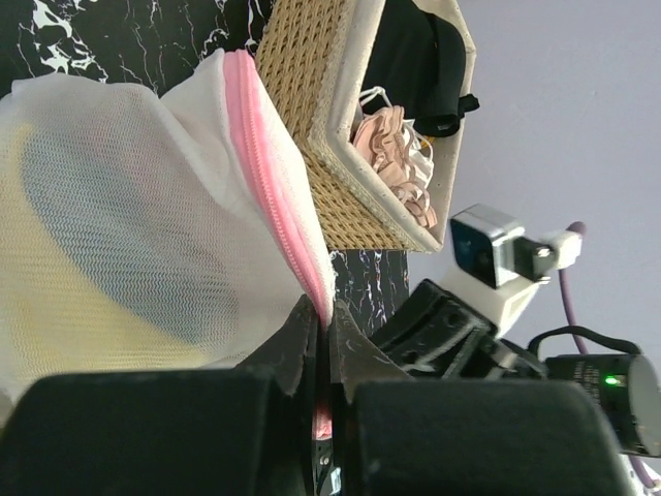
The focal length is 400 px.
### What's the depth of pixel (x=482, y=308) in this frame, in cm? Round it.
About 24 centimeters.

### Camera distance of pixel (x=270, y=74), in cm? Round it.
About 47 centimeters.

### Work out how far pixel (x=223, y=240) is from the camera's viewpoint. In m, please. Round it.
About 0.15 meters.

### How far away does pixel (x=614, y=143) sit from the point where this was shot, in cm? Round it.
About 65 centimeters.

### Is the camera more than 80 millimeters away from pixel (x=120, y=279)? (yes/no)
Yes.

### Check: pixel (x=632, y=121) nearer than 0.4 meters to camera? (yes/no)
No.

